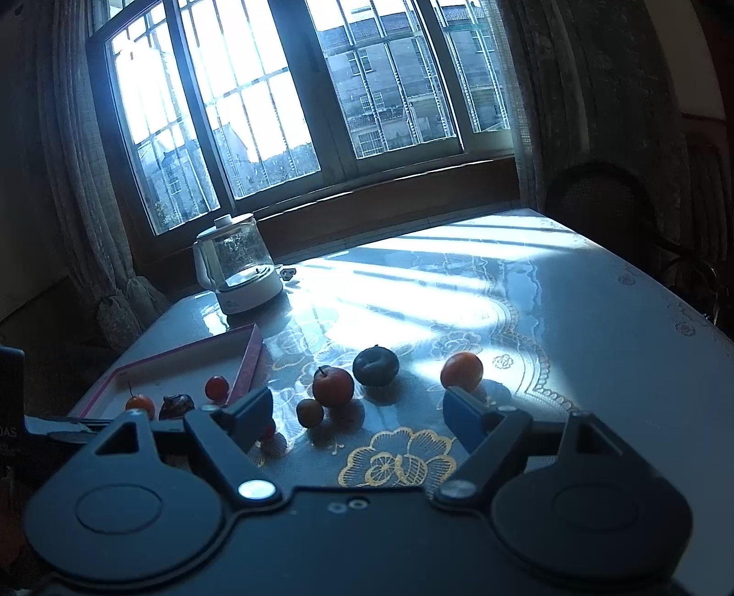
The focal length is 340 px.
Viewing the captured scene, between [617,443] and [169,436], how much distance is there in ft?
0.39

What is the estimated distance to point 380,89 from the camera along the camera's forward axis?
3.596ft

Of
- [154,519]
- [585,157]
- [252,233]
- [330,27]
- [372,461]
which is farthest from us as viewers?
[330,27]

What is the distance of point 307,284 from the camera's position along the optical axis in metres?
0.66

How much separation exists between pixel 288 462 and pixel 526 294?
0.34 meters

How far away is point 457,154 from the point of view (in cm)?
109.6

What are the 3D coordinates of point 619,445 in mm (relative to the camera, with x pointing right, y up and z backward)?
(66, -34, -63)

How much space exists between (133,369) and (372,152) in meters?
1.08

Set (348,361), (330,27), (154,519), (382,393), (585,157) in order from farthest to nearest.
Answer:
1. (330,27)
2. (585,157)
3. (348,361)
4. (382,393)
5. (154,519)

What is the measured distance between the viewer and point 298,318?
0.54 m

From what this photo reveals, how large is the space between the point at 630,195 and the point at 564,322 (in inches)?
39.37

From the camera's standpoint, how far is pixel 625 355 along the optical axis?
0.24 m

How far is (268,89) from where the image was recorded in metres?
1.11

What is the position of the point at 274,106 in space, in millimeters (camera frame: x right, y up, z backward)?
(-340, 815, -1139)

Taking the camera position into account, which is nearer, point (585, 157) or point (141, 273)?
point (585, 157)

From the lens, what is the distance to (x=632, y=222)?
2.878ft

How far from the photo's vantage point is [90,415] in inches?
15.19

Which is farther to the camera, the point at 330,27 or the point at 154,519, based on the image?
the point at 330,27

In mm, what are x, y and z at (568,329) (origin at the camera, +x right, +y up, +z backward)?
(215, -17, -306)

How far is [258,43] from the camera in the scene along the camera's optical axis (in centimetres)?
102.6

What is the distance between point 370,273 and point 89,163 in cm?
133.8

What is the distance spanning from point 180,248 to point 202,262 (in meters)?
0.81
